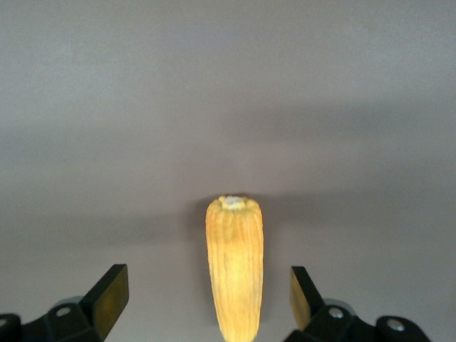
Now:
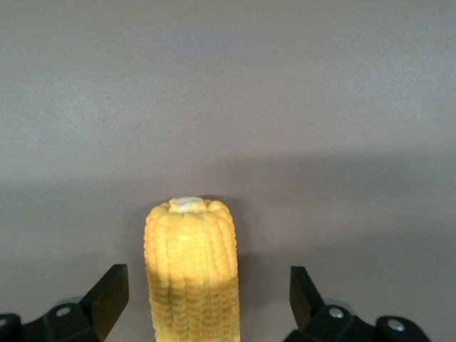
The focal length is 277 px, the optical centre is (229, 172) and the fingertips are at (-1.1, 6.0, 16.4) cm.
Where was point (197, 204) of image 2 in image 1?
[240, 203]
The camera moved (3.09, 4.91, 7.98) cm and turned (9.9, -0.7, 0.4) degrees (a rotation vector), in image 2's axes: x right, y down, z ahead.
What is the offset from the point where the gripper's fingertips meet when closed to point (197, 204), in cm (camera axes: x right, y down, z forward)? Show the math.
Same point in image 1: (240, 203)
Lens distortion: small
Corrected for the turn = (240, 203) rotated by (-9.9, 0.7, -0.4) degrees = (244, 253)
Parallax in y = 253 - 204 = 49 px
Pixels from centre = 253 - 172 = 81 px
Depth = (focal length * move down - pixels from centre * move ahead) / parallax = (277 * 4.91 - 81 * 7.98) / 49 = (1360.07 - 646.38) / 49 = 713.69 / 49 = 14.6 cm
Right of the camera = (x - centre x) * depth / focal length = (197 - 229) * 14.6 / 277 = -1.7 cm
Down from the camera = (y - centre y) * depth / focal length = (204 - 172) * 14.6 / 277 = 1.7 cm
From the fingertips = (right, down, depth) - fingertips = (-1.7, 1.7, 14.6) - (-1.1, 6.0, 16.4) = (-0.6, -4.3, -1.8) cm
If I closed now, would that point be between the fingertips? no
